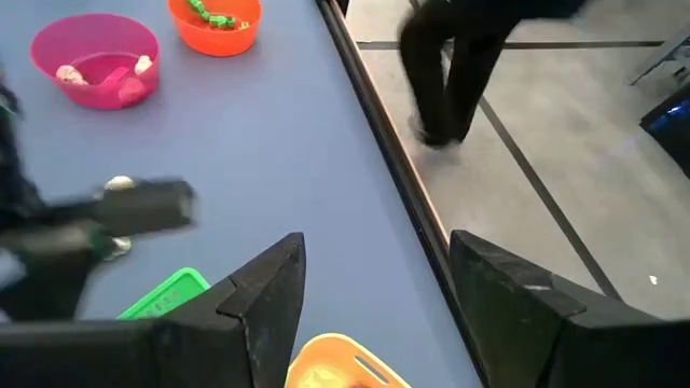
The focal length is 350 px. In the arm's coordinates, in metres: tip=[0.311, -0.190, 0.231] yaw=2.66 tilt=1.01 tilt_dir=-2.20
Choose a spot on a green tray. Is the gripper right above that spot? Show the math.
Green tray: at (185, 285)
Where the gripper would land: (291, 373)
Gap right in the picture ≈ -0.089 m
Gap up in the picture ≈ 0.050 m
Picture right, in the arm's axes = (cos(yaw), sin(yaw)) = (cos(2.66), sin(2.66)) = (-0.886, 0.463)
Picture up, in the arm's axes = (-sin(yaw), cos(yaw)) = (-0.463, -0.886)
Move = gap right × picture right + gap up × picture up = -0.089 × (-0.886, 0.463) + 0.050 × (-0.463, -0.886) = (0.056, -0.086) m
New position = tip + move = (0.311, -0.190) + (0.056, -0.086) = (0.367, -0.276) m
Distance to move = √(0.056² + (-0.086)²) = 0.103 m
Lined up (within 0.02 m)? 0.103 ≥ 0.02, so no
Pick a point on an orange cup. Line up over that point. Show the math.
Orange cup: at (217, 42)
Where the gripper would land: (291, 373)
Gap right in the picture ≈ -0.132 m
Gap up in the picture ≈ 0.364 m
Picture right, in the arm's axes = (cos(yaw), sin(yaw)) = (cos(2.66), sin(2.66)) = (-0.886, 0.463)
Picture up, in the arm's axes = (-sin(yaw), cos(yaw)) = (-0.463, -0.886)
Move = gap right × picture right + gap up × picture up = -0.132 × (-0.886, 0.463) + 0.364 × (-0.463, -0.886) = (-0.052, -0.384) m
New position = tip + move = (0.311, -0.190) + (-0.052, -0.384) = (0.259, -0.574) m
Distance to move = √((-0.052)² + (-0.384)²) = 0.388 m
Lined up before the move (within 0.02 m)? 0.388 ≥ 0.02, so no
